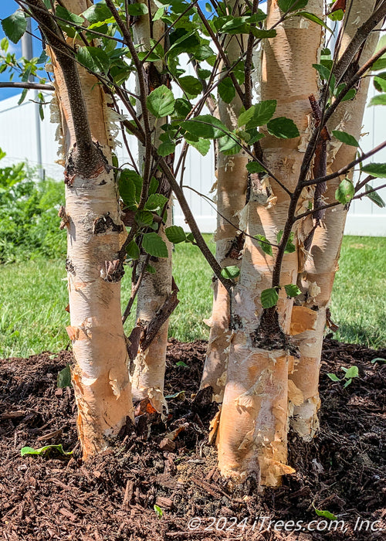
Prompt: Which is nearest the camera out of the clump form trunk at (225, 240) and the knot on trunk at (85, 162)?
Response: The knot on trunk is closest.

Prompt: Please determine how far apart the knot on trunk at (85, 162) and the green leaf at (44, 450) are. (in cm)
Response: Straight line: 43.1 cm.

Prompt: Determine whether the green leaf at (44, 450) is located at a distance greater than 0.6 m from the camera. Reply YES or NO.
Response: YES.

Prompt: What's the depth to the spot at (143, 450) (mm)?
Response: 1075 mm, roughly.

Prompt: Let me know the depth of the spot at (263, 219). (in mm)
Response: The camera is 1007 mm from the spot at (263, 219).

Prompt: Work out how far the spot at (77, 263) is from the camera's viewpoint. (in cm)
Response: The spot at (77, 263) sits about 102.9 cm away.

